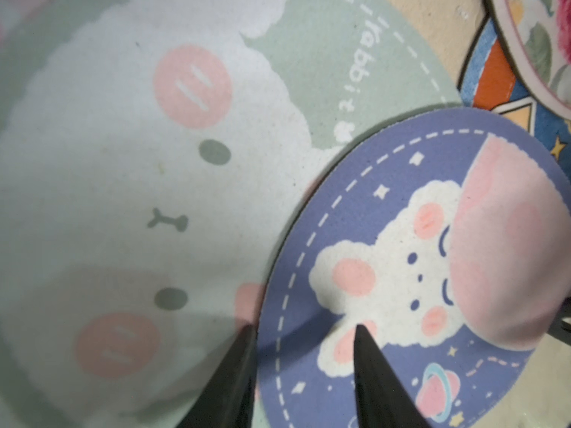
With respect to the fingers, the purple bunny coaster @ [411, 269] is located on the right.
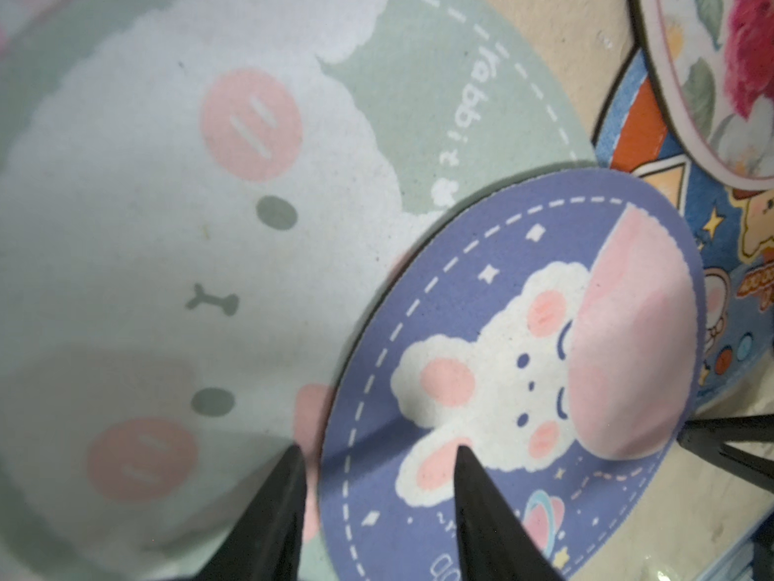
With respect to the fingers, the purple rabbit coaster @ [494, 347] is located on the right.
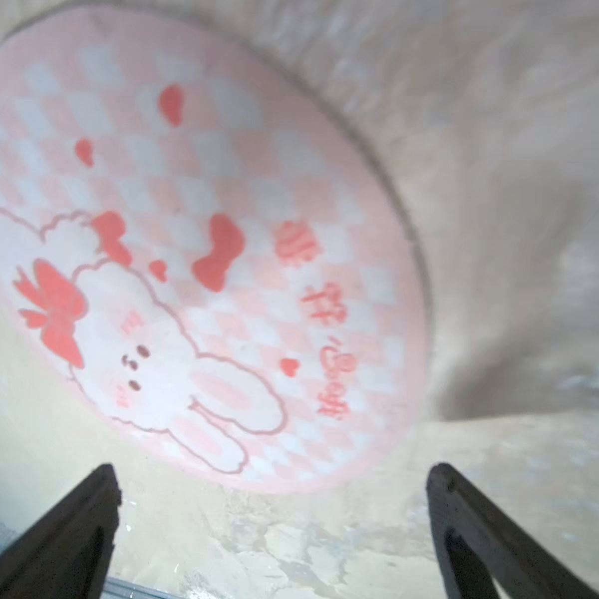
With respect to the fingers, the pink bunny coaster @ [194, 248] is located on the left.
